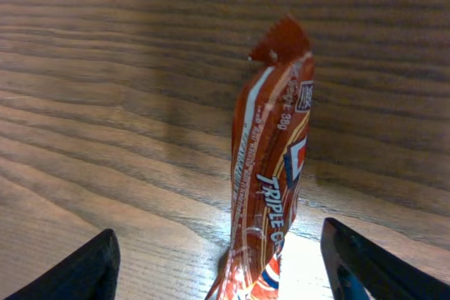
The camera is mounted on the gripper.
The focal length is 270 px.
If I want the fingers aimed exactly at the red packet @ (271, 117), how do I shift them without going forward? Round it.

right: 1 inch, up: 2 inches

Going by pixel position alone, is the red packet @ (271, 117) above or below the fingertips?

above

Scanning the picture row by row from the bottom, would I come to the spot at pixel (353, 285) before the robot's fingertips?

yes

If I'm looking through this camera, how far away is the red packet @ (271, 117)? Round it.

3 inches

